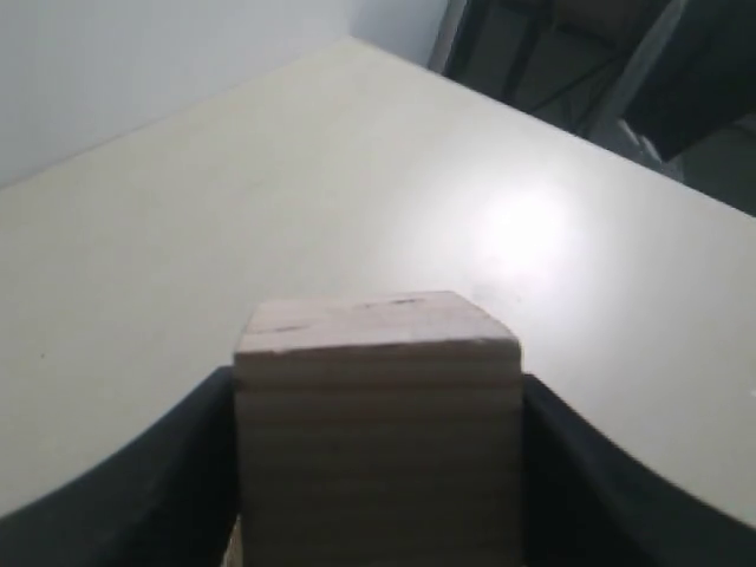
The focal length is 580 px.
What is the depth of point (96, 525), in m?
0.065
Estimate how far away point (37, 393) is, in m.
0.369
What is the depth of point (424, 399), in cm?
10.1
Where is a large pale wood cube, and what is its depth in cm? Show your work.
Position in the image: (379, 406)
Endpoints: (239, 429), (519, 429)
Apparent span = 519 - 239 = 280 px
Physical span ≈ 4.8 cm
Depth = focal length * physical span / apparent span = 580 * 4.8 / 280 = 9.9 cm
